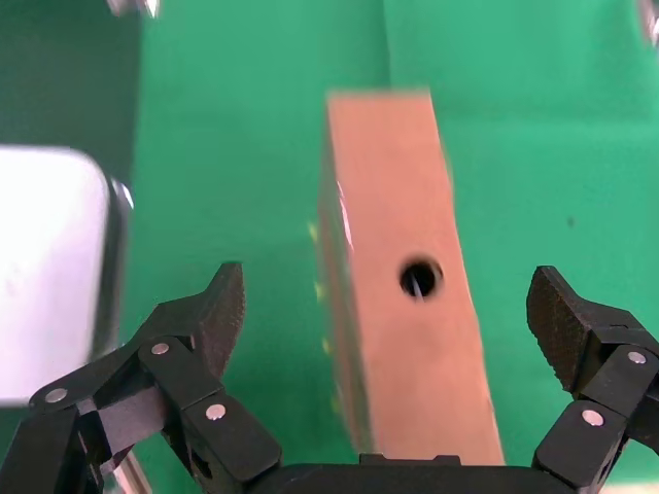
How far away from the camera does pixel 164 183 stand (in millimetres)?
480

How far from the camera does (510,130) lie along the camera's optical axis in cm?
48.2

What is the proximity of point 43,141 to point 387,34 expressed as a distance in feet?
1.309

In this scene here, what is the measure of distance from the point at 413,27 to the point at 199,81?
251mm

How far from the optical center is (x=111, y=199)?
0.488 m

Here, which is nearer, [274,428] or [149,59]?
[274,428]

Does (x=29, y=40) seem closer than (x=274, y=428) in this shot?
No

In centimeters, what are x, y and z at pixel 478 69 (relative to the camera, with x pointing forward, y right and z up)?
(50.1, 17.0, 20.2)

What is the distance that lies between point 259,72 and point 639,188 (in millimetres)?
436

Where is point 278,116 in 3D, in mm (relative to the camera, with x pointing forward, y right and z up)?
(493, -54, 141)

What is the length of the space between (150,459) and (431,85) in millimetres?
473

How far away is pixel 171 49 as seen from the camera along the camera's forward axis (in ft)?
1.698

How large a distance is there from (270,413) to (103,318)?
194 mm

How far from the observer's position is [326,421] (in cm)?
41.9

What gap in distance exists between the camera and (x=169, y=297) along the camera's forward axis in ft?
1.478

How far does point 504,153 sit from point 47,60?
1.721ft

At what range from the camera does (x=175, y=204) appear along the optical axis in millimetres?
474

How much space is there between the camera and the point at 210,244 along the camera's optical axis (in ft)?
1.516

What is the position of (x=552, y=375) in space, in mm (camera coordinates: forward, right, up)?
(420, 217, -125)

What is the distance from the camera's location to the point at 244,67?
1.667 ft
